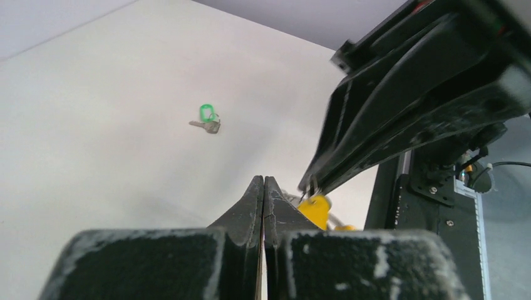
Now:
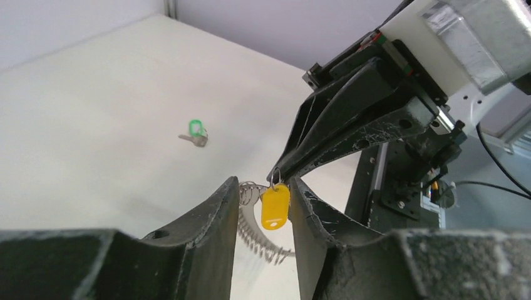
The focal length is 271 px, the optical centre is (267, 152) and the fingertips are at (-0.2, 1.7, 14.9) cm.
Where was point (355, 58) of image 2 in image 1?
[412, 21]
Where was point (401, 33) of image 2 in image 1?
out of view
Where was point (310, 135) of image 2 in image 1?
[353, 131]
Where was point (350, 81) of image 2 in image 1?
[411, 53]
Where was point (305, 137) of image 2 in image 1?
[346, 134]
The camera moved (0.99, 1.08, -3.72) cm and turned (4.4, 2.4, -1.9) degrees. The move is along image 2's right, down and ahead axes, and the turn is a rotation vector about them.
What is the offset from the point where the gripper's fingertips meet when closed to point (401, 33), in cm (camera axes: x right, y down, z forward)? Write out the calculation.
In image 1: out of view, so can't triangulate
Depth by eye ~ 15.3 cm
Right of the camera = (x - centre x) * depth / focal length = (401 - 267) * 15.3 / 271 = 7.6 cm
Down from the camera = (y - centre y) * depth / focal length = (33 - 152) * 15.3 / 271 = -6.7 cm
Offset = (right, down, depth) - fingertips = (7.6, -6.7, 15.3) - (-0.2, 1.7, 14.9) = (7.8, -8.4, 0.4) cm
Is that point where the fingertips would close? no
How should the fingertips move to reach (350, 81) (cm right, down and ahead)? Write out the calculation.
In image 1: (411, 53)
Lens distortion: small
Without the rotation = (411, 53) rotated by (-4.4, -2.4, 1.9) degrees = (396, 82)
Shift in x = 396 - 350 = 46 px
Pixels from centre = 396 - 267 = 129 px
Depth = (focal length * move right - pixels from centre * move ahead) / shift = (271 * 0.99 - 129 * (-3.72)) / 46 = (268.29 - (-479.88)) / 46 = 748.17 / 46 = 16.3 cm
Right of the camera = (x - centre x) * depth / focal length = (350 - 267) * 16.3 / 271 = 5.0 cm
Down from the camera = (y - centre y) * depth / focal length = (81 - 152) * 16.3 / 271 = -4.3 cm
Offset = (right, down, depth) - fingertips = (5.0, -4.3, 16.3) - (-0.2, 1.7, 14.9) = (5.2, -6.0, 1.4) cm
Is that point where the fingertips would close? no
